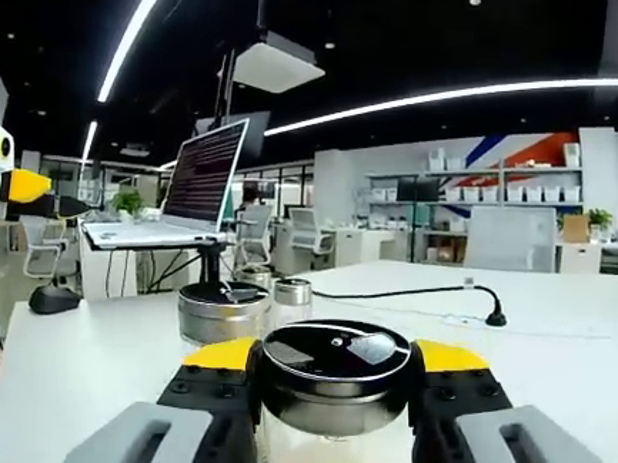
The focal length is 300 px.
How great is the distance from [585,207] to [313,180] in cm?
487.0

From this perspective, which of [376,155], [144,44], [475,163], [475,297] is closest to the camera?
[475,297]

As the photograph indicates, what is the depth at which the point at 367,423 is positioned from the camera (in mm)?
82

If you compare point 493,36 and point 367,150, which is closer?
point 493,36

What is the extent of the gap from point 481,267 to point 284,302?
3.934 ft

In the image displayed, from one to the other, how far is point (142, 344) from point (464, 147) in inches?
217.99

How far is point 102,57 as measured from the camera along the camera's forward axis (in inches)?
103.05

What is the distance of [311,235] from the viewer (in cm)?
388.7

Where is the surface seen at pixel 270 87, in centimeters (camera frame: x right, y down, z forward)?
(-51.3, -178.4, 343.7)

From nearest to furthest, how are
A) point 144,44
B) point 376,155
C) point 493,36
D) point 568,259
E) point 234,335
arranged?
point 234,335 → point 568,259 → point 493,36 → point 144,44 → point 376,155

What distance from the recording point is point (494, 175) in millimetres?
4204

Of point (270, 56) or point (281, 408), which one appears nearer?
point (281, 408)

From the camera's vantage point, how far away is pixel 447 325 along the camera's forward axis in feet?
1.406

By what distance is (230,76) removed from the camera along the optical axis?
0.725 metres

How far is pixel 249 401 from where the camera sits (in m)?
0.070

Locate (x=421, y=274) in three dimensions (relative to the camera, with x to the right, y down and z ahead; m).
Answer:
(0.352, 0.140, 0.897)

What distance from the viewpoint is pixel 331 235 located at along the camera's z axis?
3.904 metres

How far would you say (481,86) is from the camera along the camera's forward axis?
2.792 meters

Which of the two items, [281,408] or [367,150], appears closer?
[281,408]

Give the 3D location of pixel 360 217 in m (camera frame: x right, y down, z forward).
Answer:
(0.939, -0.259, 5.463)

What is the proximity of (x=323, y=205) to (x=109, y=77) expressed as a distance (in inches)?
167.24

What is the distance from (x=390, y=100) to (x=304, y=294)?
3.889 metres

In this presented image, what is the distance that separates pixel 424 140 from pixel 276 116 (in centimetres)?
269.3
